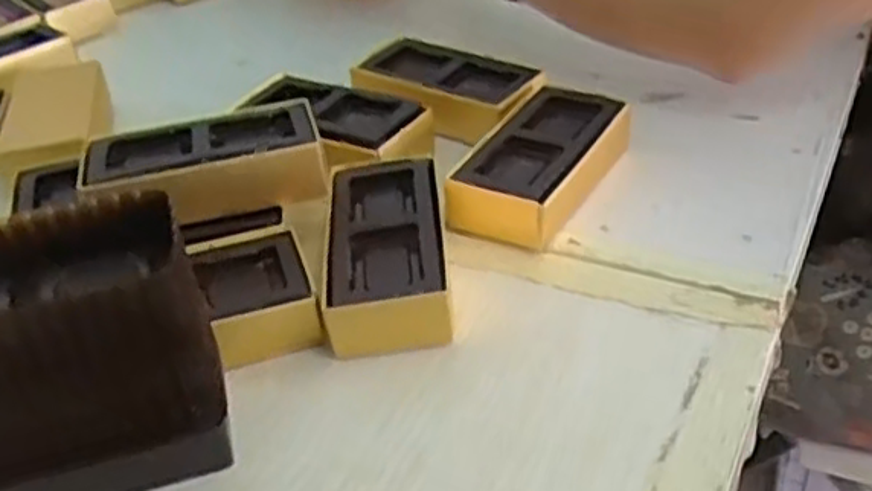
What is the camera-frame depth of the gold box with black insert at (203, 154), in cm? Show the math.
Edge pixels: (82, 191), (321, 145)
Real span across the view ≈ 12.3 cm
Span in the image = √((321 − 82)² + (191 − 145)²) = 243 px
Focal length ≈ 920 px
Distance from the camera = focal length × real span / span in the image = 920 × 12.3 / 243 = 46.6 cm
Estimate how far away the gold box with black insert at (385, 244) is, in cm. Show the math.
Edge pixels: (385, 160), (385, 354)
Real span across the view ≈ 9.4 cm
Span in the image = 354 − 160 = 194 px
Distance from the camera = focal length × real span / span in the image = 920 × 9.4 / 194 = 44.6 cm
